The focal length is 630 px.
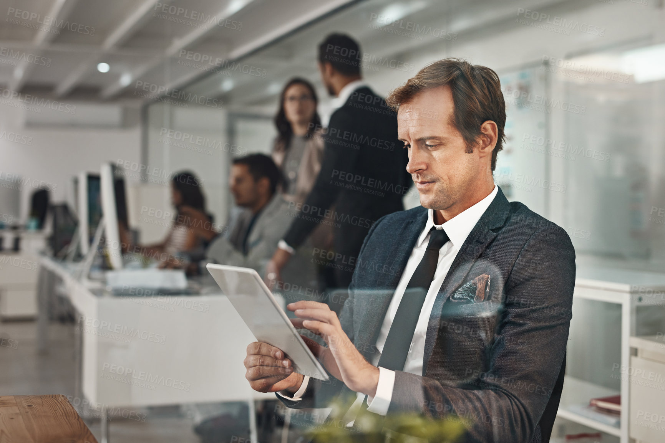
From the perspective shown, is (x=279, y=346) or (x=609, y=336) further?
(x=609, y=336)

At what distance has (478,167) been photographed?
1164mm

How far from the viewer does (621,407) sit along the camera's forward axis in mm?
1708

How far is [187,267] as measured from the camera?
299 cm

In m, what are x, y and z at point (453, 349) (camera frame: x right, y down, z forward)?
(0.21, 0.23, 1.10)

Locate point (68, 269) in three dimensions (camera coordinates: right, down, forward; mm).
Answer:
(-1445, 261, 3418)

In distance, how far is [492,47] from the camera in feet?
9.31

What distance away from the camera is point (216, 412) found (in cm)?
275

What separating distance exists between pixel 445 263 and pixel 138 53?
185 inches

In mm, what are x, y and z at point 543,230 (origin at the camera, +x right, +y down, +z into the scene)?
(361, 16, 1067)

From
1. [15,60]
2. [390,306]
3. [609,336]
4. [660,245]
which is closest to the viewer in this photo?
[390,306]

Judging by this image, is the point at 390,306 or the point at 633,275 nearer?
the point at 390,306

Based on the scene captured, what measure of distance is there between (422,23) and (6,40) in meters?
3.28

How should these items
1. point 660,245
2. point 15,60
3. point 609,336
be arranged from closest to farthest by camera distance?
point 609,336
point 660,245
point 15,60

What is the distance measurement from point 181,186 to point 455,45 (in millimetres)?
2165

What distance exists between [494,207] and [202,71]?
446 centimetres

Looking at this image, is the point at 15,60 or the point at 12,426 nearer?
the point at 12,426

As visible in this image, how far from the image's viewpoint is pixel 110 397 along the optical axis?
2.32 m

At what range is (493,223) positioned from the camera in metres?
1.13

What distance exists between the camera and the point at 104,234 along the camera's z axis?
287 centimetres

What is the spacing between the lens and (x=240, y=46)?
5.04m

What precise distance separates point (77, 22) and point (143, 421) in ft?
10.6

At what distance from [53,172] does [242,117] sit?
5.38 ft
